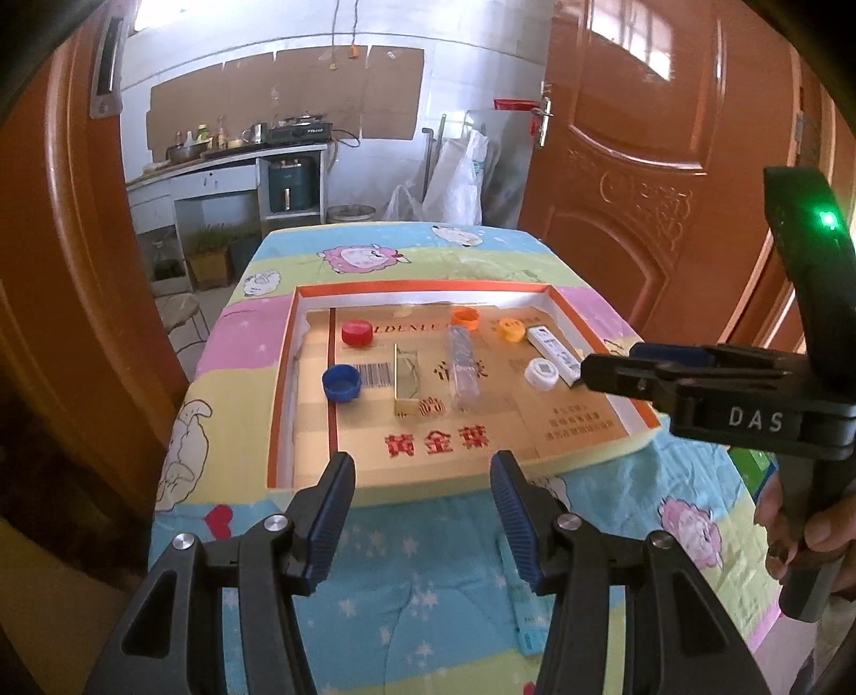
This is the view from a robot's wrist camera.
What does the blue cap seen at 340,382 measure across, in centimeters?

About 3.0 centimeters.

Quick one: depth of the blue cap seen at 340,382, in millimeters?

Looks like 253 millimeters.

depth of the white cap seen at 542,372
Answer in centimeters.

It's 27.8 centimeters away.

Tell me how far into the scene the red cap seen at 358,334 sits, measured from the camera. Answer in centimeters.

Approximately 29.3 centimeters.

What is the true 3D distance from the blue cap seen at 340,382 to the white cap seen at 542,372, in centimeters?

Estimated: 17.2 centimeters.

